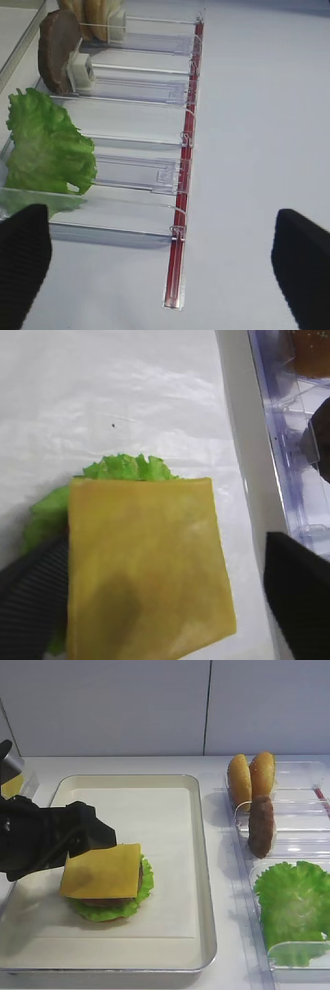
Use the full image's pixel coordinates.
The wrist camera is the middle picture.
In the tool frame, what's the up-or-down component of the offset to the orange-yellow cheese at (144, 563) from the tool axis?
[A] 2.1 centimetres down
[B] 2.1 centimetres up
A

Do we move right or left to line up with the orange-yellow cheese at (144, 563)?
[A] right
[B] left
B

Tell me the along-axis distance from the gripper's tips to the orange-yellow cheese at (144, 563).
2.6 centimetres

